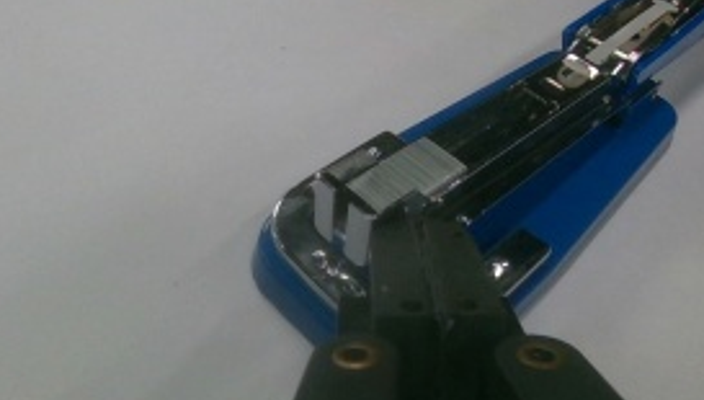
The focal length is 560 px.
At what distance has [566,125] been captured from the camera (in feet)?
0.465

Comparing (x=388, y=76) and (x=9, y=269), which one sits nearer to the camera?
(x=9, y=269)

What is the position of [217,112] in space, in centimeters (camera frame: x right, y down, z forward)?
(-4.1, -2.7, 17.6)

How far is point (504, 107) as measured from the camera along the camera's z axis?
5.35 inches

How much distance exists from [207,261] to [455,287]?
0.252ft

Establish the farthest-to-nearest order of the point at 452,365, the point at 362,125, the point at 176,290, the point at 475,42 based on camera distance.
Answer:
the point at 475,42
the point at 362,125
the point at 176,290
the point at 452,365

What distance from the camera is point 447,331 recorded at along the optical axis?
0.241ft

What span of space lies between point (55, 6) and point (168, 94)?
70 mm

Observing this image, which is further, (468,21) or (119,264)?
(468,21)

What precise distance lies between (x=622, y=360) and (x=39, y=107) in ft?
0.577

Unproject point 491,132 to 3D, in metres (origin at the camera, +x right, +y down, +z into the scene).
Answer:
(0.032, -0.015, 0.129)

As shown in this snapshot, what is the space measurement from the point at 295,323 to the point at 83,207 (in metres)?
0.066

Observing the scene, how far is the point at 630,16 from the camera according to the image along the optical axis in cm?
16.6

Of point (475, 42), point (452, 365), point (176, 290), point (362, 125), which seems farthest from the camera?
point (475, 42)

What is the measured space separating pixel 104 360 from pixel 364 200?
2.77 inches

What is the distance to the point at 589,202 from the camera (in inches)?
5.72

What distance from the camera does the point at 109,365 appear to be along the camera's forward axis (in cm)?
11.8

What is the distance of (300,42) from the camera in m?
0.204

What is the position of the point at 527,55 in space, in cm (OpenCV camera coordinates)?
(6.5, -5.3, 20.8)

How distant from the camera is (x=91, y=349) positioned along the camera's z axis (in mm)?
120

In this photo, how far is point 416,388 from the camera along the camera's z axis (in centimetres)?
7.4

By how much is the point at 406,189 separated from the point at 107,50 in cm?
14.4

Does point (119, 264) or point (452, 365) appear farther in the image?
point (119, 264)
